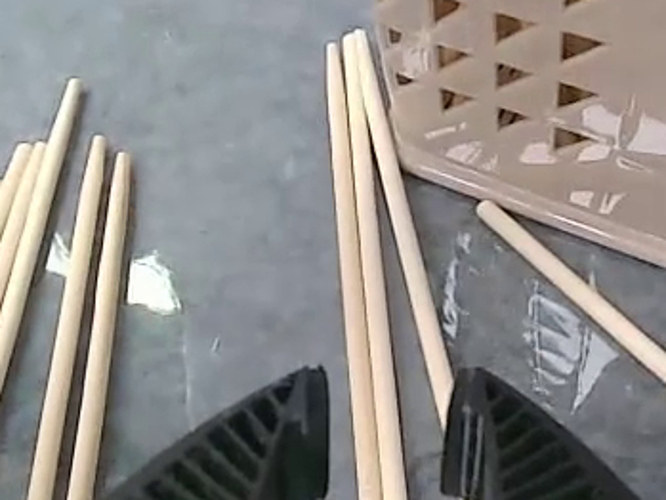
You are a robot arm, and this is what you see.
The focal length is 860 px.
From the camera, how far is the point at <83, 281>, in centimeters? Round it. 25 centimeters
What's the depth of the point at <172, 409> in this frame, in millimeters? 224 millimeters
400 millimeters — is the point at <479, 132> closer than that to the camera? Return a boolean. true
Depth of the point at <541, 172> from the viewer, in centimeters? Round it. 22 centimeters
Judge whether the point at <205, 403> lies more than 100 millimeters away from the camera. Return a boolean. true
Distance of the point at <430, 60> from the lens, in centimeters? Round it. 21 centimeters
